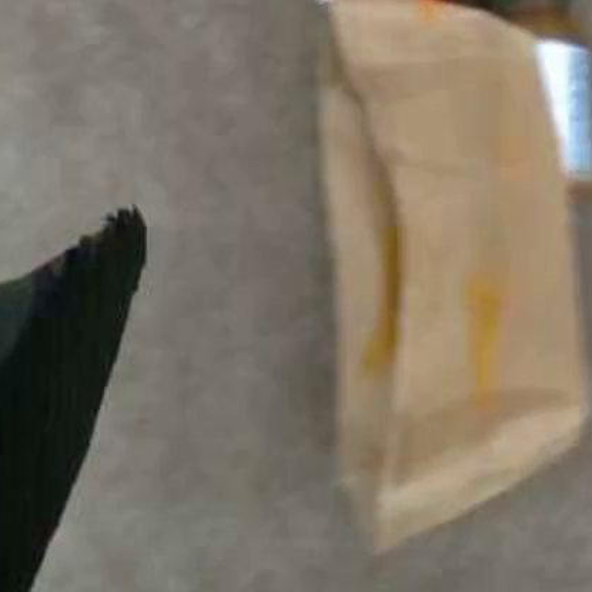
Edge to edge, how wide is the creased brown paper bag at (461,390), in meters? 0.115 meters
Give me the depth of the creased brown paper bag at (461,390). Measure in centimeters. 29.2 centimeters
